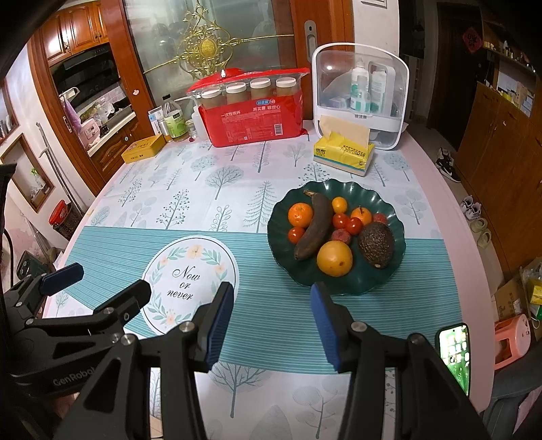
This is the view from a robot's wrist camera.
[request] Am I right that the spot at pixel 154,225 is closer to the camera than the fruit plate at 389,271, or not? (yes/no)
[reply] no
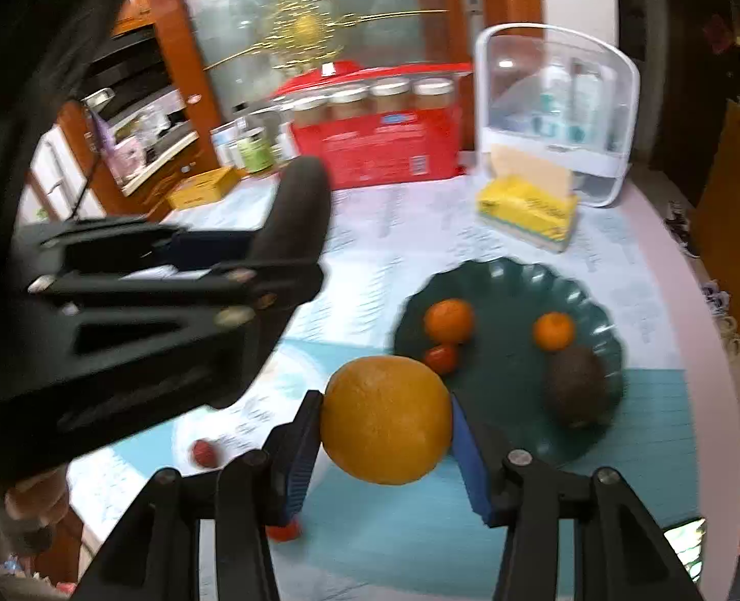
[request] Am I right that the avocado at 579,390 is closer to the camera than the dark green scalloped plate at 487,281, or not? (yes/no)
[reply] yes
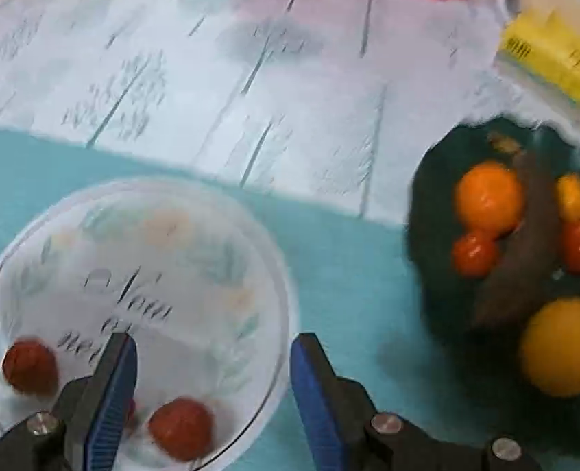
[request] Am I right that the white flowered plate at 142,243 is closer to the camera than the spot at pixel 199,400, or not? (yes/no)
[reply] no
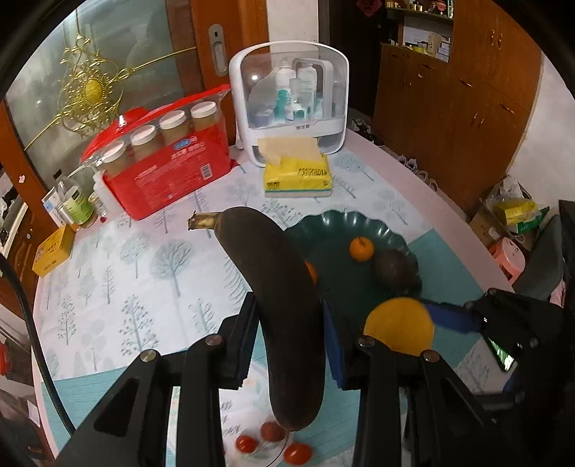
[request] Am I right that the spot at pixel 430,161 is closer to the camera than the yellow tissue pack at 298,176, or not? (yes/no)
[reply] no
